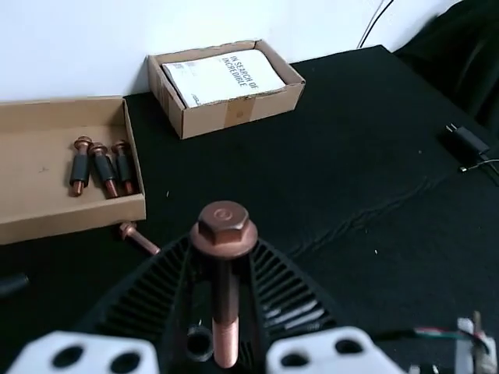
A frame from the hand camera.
Q1. Figure out the length of the cardboard box at [221, 114]. (in centimeters)
A1. 19.7 cm or so.

Q2. Could you figure out which of the cardboard box at [221, 114] and the copper hex-head bolt at [224, 234] is farther away?
A2. The cardboard box lies farther out.

Q3. In this picture, how far from the camera is the dark cloth at [341, 178] in centimeters?
A3. Approximately 45.3 cm.

